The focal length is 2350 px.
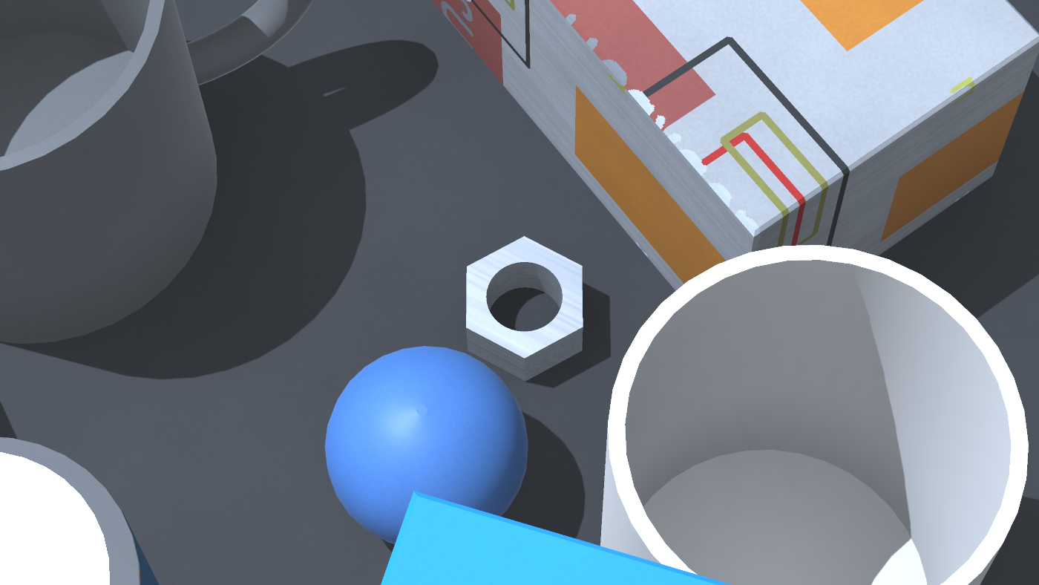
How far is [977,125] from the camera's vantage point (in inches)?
19.93

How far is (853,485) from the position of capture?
1.673ft

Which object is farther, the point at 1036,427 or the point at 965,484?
the point at 1036,427

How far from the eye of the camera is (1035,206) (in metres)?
0.542

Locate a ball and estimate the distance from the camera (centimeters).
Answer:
[424, 437], 47.5 centimeters

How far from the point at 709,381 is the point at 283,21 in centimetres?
13.7

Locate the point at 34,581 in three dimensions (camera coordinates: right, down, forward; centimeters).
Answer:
(-7.6, 4.5, 36.8)

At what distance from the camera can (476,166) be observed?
54.8 cm

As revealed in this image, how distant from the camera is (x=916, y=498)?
489mm

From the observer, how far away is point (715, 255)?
496mm

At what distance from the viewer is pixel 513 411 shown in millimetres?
489

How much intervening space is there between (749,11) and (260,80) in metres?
0.129

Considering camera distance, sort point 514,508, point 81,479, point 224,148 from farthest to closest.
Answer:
1. point 224,148
2. point 514,508
3. point 81,479

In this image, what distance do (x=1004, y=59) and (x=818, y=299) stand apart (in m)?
0.080

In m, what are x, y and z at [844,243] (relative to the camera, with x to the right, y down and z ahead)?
(0.071, -0.011, 0.512)

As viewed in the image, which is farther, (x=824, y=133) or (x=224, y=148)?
(x=224, y=148)

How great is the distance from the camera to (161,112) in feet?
1.593

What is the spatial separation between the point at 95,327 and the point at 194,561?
6.0 centimetres
